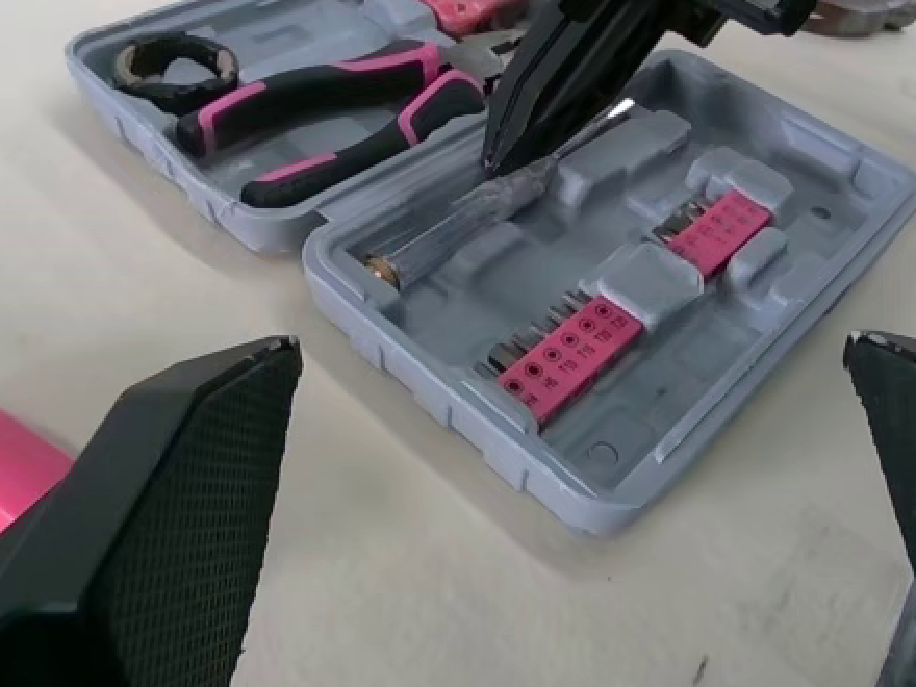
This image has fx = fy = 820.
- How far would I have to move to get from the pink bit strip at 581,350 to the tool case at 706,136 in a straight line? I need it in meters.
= 0.140
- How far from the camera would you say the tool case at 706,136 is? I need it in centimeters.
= 31.9
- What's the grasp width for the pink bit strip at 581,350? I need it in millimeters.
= 17
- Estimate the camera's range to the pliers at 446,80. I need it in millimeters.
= 295
